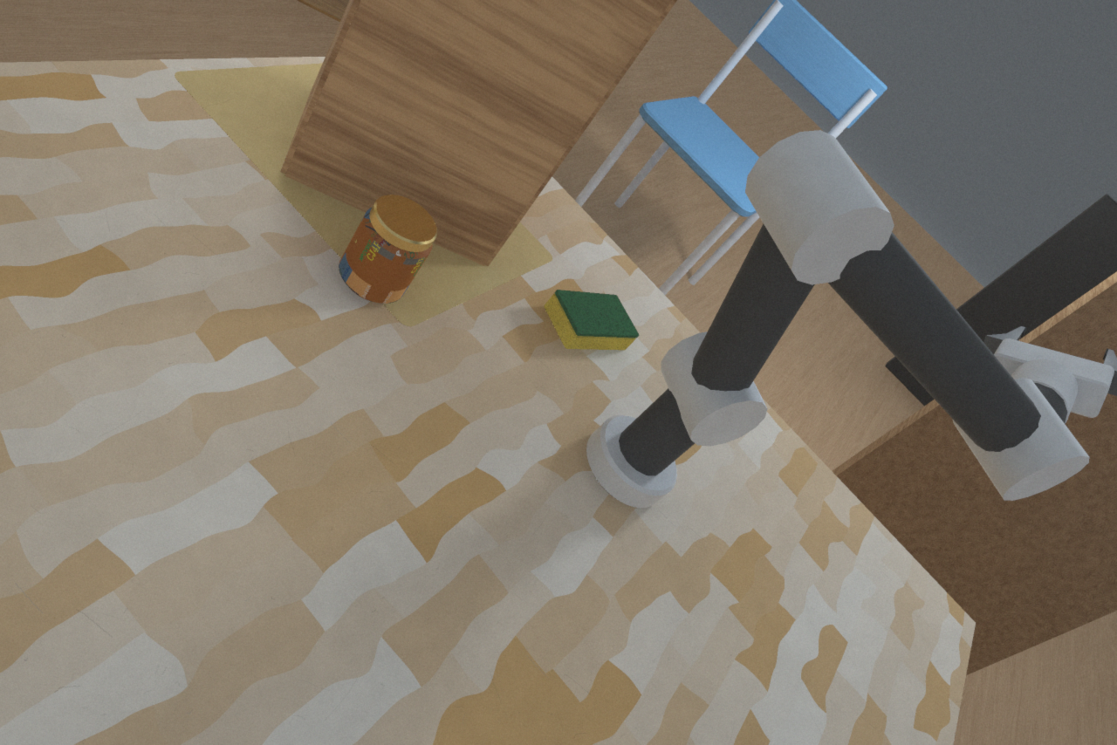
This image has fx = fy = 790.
For the jar, the width is 3 inches.
Lengthwise, the jar comes in at around 4 inches.
The range from the camera to the sponge seen at (591, 320) is 39 inches.
The jar sits 31 inches from the camera.
